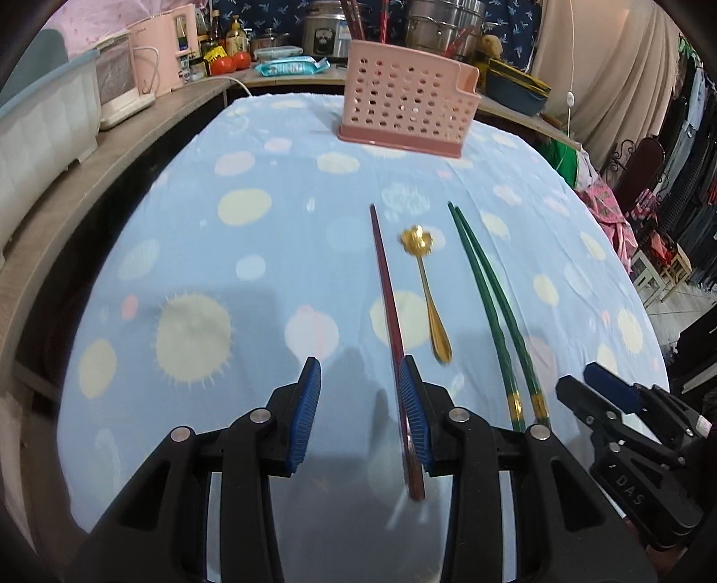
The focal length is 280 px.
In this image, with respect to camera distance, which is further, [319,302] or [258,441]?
[319,302]

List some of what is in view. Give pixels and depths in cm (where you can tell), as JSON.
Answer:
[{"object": "pink perforated utensil holder", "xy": [407, 102], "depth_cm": 28.9}, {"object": "white bin", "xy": [45, 131]}, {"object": "blue spotted tablecloth", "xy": [250, 313], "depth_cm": 17.5}, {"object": "pink kettle", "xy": [161, 54]}, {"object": "gold spoon", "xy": [427, 291], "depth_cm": 20.5}]

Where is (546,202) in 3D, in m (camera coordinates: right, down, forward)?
(0.279, -0.131, 0.326)

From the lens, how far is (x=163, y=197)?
0.772 feet

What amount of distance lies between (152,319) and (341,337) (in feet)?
0.46

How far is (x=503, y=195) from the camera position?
1.008 ft

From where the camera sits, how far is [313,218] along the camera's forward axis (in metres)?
0.23

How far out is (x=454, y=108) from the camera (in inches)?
11.85

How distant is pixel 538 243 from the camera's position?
0.26 m

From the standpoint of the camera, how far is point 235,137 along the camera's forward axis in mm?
314

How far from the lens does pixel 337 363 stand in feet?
0.54

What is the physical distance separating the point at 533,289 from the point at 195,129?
597 mm

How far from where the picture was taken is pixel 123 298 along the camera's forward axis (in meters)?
0.16

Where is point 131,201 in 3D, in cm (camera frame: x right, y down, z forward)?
(-29.7, -11.7, 25.2)

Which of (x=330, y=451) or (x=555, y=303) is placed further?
(x=555, y=303)

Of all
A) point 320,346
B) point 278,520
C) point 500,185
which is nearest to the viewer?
point 278,520

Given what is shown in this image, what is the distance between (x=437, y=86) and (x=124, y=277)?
0.40m

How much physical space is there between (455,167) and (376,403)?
314 mm
